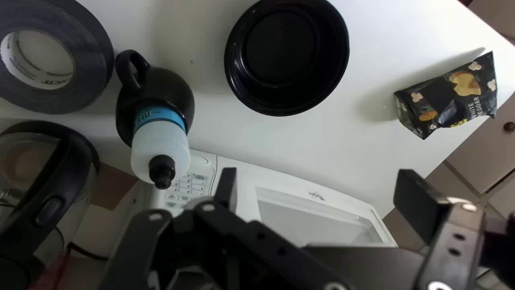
Tell me the width of the dark snack bag in the real world. [cm] Leave out the unit.
9.4

How far off is the dark snack bag from whoever took this picture, in cm? Leave out the unit.
50.9

